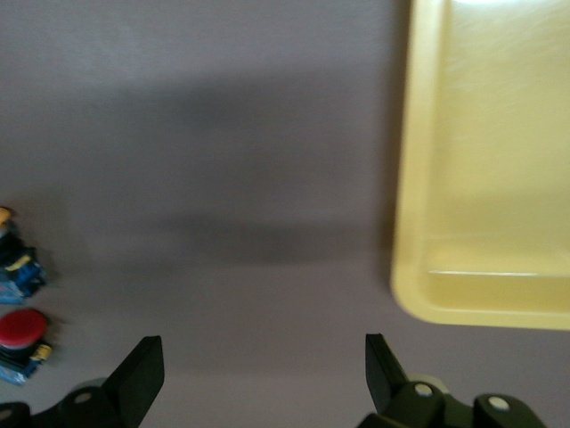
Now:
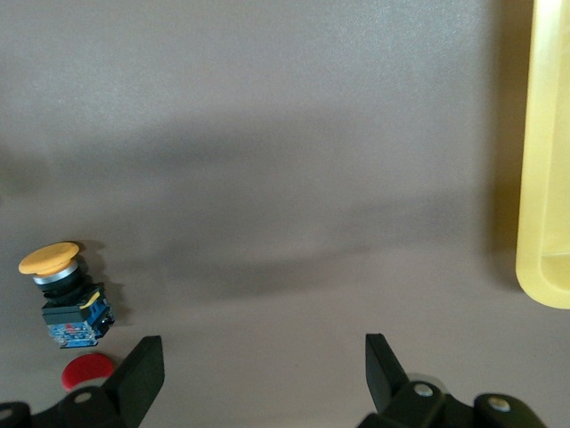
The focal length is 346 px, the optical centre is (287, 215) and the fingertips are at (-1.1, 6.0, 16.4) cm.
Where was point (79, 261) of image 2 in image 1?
[11, 226]
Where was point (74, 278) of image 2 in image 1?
[4, 242]
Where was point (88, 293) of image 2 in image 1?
[15, 256]
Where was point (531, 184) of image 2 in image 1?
[408, 204]
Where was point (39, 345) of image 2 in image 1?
out of view
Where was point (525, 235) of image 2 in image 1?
[401, 255]
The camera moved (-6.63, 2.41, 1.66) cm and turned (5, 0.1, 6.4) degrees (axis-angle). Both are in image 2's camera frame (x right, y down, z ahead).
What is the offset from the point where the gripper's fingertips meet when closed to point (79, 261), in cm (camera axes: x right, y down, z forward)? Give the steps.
Same point in image 1: (11, 226)
Lens distortion: small
Corrected for the turn = (11, 226) rotated by (-5, -0.1, -6.4) degrees = (12, 288)
Shift in x = 12 - 79 = -67 px
Pixels from centre = 12 - 287 = -275 px
Depth = (focal length * move right - pixels from centre * move ahead) / shift = (346 * (-6.63) - (-275) * 1.66) / (-67) = (-2293.98 - (-456.5)) / (-67) = -1837.48 / (-67) = 27.4 cm
Right of the camera = (x - centre x) * depth / focal length = (79 - 287) * 27.4 / 346 = -16.5 cm
Down from the camera = (y - centre y) * depth / focal length = (261 - 215) * 27.4 / 346 = 3.6 cm
From the fingertips = (right, down, depth) - fingertips = (-16.5, 3.6, 27.4) - (-1.1, 6.0, 16.4) = (-15.4, -2.4, 11.0) cm
Between the fingers? no
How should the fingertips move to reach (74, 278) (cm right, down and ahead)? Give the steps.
Same point in image 1: (4, 242)
Lens distortion: small
Corrected for the turn = (4, 242) rotated by (-5, -0.1, -6.4) degrees = (5, 305)
Shift in x = 5 - 74 = -69 px
Pixels from centre = 5 - 287 = -282 px
Depth = (focal length * move right - pixels from centre * move ahead) / shift = (346 * (-6.63) - (-282) * 1.66) / (-69) = (-2293.98 - (-468.12)) / (-69) = -1825.86 / (-69) = 26.5 cm
Right of the camera: about -16.5 cm
Down from the camera: about 4.9 cm
From the fingertips = (right, down, depth) - fingertips = (-16.5, 4.9, 26.5) - (-1.1, 6.0, 16.4) = (-15.4, -1.1, 10.1) cm
Between the fingers? no
